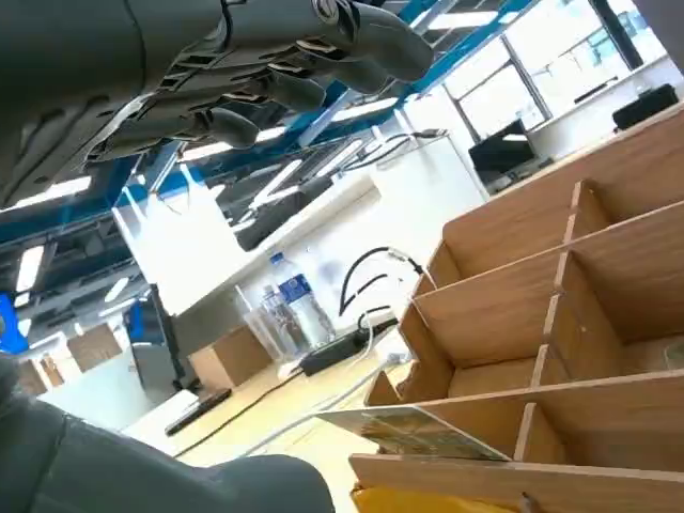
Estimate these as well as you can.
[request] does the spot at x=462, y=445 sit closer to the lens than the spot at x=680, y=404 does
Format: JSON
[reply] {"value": false}
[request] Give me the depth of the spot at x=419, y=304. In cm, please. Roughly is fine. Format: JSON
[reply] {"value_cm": 28}
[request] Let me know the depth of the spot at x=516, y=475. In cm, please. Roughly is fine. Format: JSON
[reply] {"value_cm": 15}
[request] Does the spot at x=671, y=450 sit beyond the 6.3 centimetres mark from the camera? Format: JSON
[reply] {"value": true}
